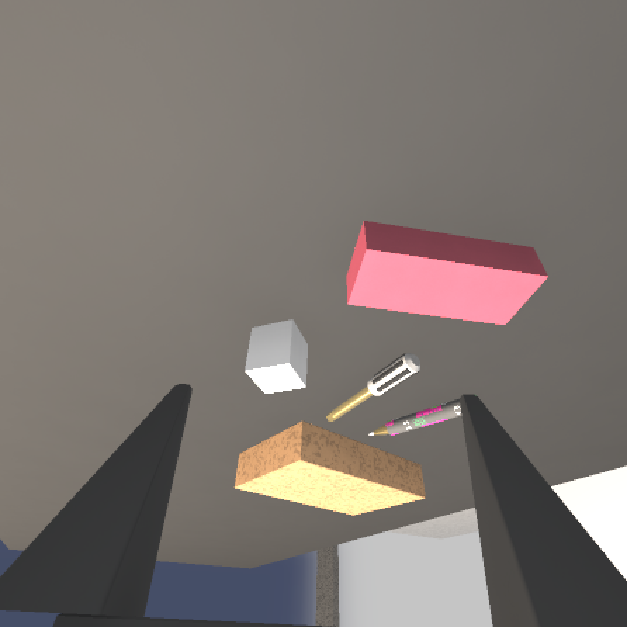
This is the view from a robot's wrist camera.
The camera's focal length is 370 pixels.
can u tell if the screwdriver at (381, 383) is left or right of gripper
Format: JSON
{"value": "right"}

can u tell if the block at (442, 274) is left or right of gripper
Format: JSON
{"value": "right"}

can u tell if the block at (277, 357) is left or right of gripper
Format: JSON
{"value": "left"}

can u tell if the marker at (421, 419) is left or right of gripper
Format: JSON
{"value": "right"}

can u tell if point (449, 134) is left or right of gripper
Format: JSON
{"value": "right"}

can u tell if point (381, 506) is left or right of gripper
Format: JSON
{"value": "right"}

